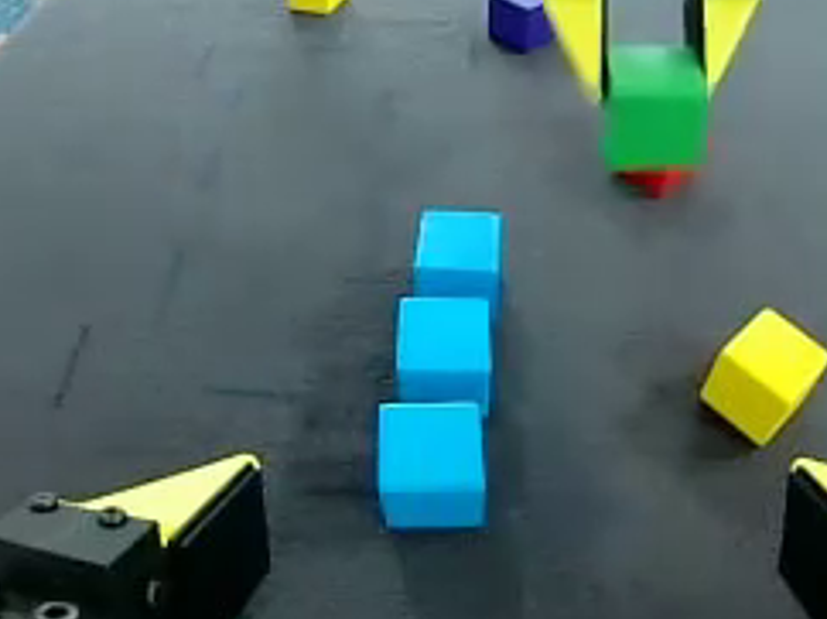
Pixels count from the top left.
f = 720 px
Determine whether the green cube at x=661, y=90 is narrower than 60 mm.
Yes

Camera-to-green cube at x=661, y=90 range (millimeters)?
217 mm

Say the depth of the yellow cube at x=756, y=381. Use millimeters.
226 mm

